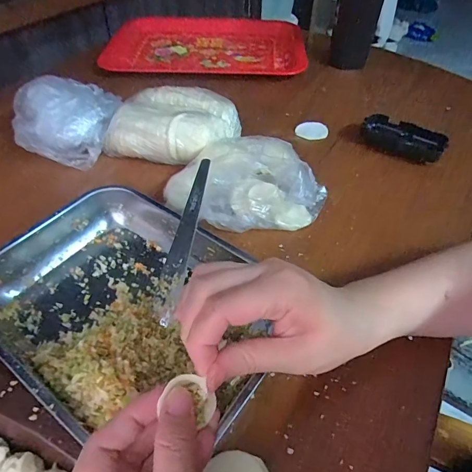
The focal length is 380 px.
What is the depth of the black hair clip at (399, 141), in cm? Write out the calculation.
Endpoints: (361, 126), (443, 152)
Real span ≈ 12.0 cm
Apparent span = √((443 - 361)² + (152 - 126)²) = 86 px
Depth = focal length · real span / apparent span = 380 · 12.0 / 86 = 53.0 cm
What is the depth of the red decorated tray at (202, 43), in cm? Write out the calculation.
Endpoints: (100, 54), (308, 59)
Real span ≈ 41.5 cm
Apparent span = √((308 - 100)² + (59 - 54)²) = 208 px
Depth = focal length · real span / apparent span = 380 · 41.5 / 208 = 75.8 cm
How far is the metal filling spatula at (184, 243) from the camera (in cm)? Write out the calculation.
Endpoints: (202, 159), (165, 327)
Real span ≈ 16.3 cm
Apparent span = √((202 - 165)² + (327 - 159)²) = 172 px
Depth = focal length · real span / apparent span = 380 · 16.3 / 172 = 36.0 cm
